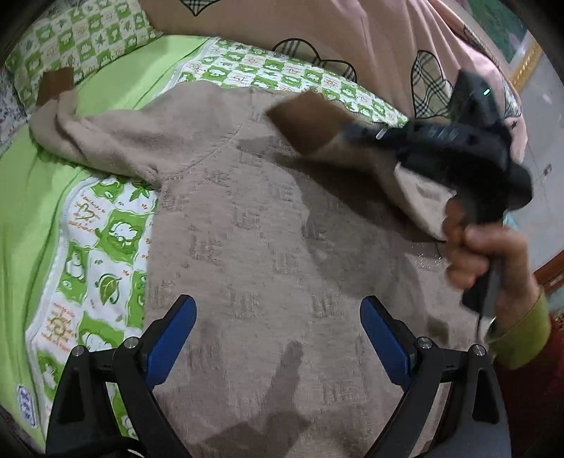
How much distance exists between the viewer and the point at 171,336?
3.13 inches

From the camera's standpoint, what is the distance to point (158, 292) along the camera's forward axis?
0.384ft

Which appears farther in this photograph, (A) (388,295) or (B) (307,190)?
(B) (307,190)

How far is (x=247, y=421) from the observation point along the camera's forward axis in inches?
3.69

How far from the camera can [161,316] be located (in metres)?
0.111

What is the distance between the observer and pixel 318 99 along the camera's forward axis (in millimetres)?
182

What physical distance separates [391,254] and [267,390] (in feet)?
0.499

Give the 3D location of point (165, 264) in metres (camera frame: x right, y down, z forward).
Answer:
(-0.073, 0.018, 0.127)

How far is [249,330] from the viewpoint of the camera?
123 mm

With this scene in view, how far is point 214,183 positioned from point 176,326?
0.120 m

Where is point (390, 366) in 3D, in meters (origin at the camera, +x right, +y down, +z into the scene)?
(0.049, 0.056, 0.072)

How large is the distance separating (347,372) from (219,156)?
0.206m

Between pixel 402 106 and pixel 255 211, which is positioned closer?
pixel 255 211

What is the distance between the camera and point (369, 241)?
181 mm

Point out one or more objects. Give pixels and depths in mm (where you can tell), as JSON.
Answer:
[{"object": "beige knit sweater", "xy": [254, 246], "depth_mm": 152}, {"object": "cuff", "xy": [306, 123]}, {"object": "pink quilt", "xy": [317, 31]}]

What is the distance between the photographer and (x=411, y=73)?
319mm

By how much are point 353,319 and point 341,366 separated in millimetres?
36

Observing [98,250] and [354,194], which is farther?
[354,194]
